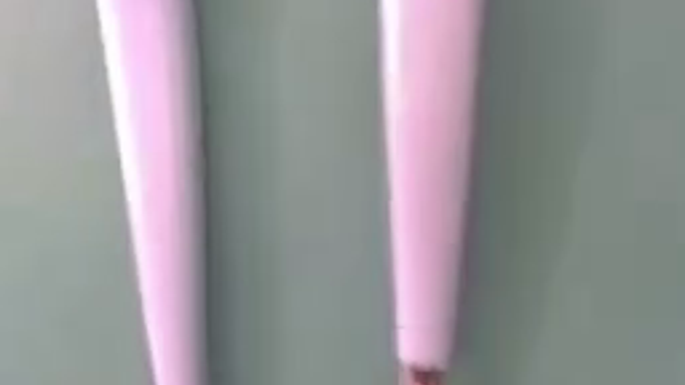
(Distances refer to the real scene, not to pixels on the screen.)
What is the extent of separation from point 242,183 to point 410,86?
36 millimetres

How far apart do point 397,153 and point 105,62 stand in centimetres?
5.6

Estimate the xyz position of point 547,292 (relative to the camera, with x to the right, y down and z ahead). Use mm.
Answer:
(32, 16, 136)

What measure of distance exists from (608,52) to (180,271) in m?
0.08

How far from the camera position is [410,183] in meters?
0.13

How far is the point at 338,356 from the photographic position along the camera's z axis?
0.15 m

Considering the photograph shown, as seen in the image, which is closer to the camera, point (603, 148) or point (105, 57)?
point (603, 148)

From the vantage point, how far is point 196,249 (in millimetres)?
149

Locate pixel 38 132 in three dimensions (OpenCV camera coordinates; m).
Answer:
(-0.056, -0.011, 0.158)

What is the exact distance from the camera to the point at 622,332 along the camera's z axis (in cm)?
13.3

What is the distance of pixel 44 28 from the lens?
155 mm

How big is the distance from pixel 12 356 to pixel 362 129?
0.09 metres

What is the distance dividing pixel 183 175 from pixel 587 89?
0.213 ft

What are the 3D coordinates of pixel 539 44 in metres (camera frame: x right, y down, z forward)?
(0.028, -0.021, 0.132)

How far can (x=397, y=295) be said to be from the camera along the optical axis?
0.452 ft

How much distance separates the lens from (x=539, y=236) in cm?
13.5

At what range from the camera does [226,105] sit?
0.15m

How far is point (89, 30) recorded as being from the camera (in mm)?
152

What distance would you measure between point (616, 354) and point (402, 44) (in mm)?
57
